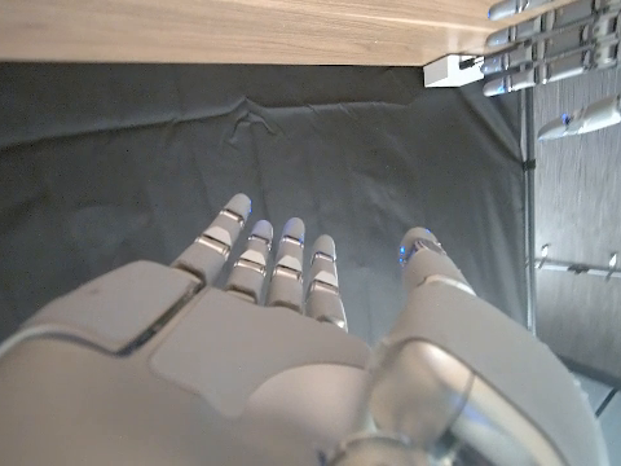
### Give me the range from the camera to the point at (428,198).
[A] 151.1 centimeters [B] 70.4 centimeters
B

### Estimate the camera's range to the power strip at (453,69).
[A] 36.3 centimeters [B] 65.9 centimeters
B

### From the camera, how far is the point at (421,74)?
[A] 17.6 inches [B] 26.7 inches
B

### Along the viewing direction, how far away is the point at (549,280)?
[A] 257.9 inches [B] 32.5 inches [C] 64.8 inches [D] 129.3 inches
C

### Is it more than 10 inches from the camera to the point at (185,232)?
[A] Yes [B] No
A

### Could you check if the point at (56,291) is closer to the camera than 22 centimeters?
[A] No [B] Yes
A

